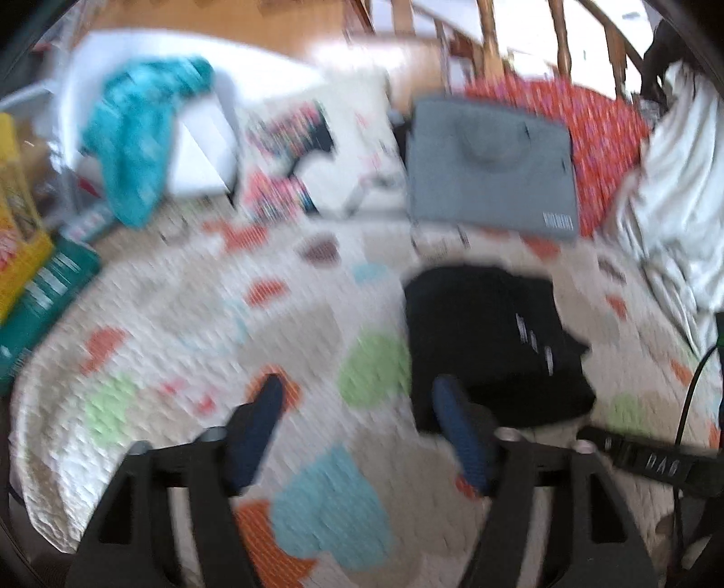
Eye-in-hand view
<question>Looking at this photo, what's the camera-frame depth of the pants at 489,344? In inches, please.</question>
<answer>7.6 inches</answer>
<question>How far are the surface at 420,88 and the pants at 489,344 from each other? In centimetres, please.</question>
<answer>69.3 centimetres</answer>
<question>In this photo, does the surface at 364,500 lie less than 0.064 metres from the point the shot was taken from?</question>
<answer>no</answer>
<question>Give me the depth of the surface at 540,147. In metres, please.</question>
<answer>0.435 metres</answer>
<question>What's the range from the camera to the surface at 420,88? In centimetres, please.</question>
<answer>55.2 centimetres</answer>
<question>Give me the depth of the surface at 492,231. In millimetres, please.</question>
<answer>492 millimetres</answer>
